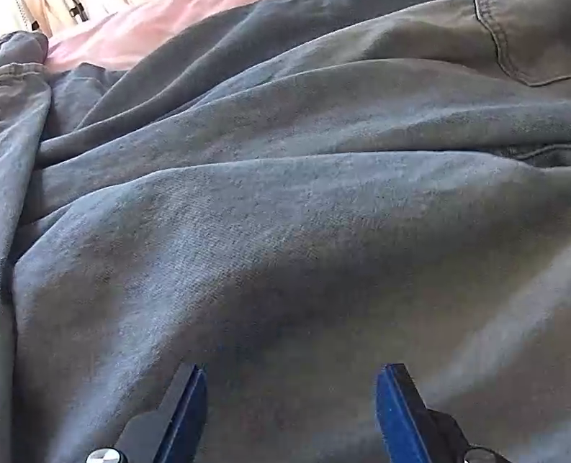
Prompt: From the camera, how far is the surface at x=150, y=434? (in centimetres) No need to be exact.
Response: 8 cm

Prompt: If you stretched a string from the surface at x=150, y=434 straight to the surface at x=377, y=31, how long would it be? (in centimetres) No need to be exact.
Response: 24 cm

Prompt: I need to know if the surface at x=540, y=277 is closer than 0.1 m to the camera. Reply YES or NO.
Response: NO

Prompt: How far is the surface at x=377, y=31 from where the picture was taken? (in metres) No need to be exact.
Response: 0.24 m

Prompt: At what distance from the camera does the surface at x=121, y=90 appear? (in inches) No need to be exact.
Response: 12 in

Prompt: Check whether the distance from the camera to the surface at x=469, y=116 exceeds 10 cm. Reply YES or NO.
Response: YES

